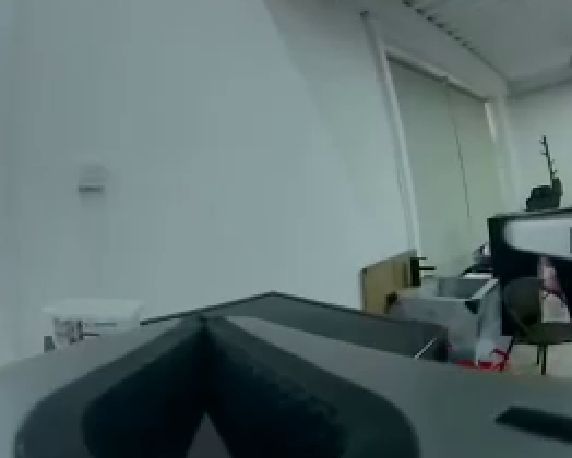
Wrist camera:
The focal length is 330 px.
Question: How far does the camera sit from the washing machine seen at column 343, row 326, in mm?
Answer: The camera is 662 millimetres from the washing machine seen at column 343, row 326.

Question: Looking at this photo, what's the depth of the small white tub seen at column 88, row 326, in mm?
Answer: Its depth is about 474 millimetres.

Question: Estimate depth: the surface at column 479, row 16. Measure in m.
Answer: Somewhere near 2.770 metres.

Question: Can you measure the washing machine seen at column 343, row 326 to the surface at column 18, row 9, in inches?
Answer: Somewhere around 53.7 inches.

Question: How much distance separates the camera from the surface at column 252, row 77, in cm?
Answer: It's roughly 141.5 centimetres from the lens.

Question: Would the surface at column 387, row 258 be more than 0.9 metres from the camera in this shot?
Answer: yes

